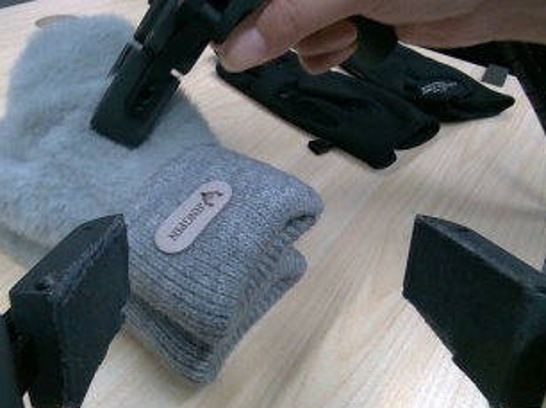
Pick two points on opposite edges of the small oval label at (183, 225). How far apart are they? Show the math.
Real span ≈ 3.6 cm
Edge pixels: (159, 250), (226, 183)
Apparent span = √((226 - 159)² + (250 - 183)²) = 95 px
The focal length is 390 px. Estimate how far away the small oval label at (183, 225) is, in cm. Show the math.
Distance = focal length · real span / apparent span = 390 · 3.6 / 95 = 14.8 cm
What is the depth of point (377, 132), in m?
0.294
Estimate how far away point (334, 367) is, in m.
0.177
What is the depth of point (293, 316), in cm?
19.5
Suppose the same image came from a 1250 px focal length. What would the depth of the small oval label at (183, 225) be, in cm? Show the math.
Distance = focal length · real span / apparent span = 1250 · 3.6 / 95 = 47.4 cm
